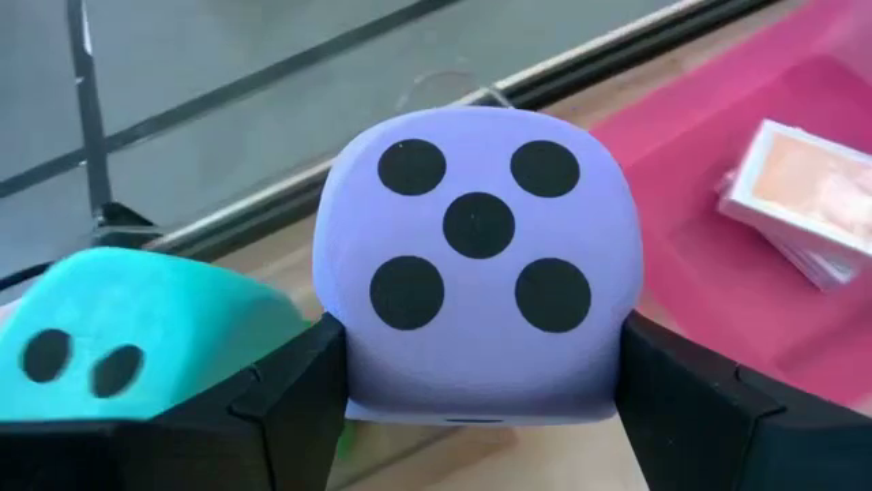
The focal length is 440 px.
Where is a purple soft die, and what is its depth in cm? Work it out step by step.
Location: (477, 259)
Opposite edges: (312, 263), (642, 268)
Apparent span = sqrt((642 - 312)^2 + (268 - 263)^2) = 330 px
True span ≈ 7.5 cm
Distance from the camera = focal length * true span / apparent span = 440 * 7.5 / 330 = 10.0 cm
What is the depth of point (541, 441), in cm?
26.5
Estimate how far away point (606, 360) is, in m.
0.09
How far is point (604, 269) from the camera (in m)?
0.10
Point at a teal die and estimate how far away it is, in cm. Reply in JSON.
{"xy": [123, 340], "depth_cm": 14.5}
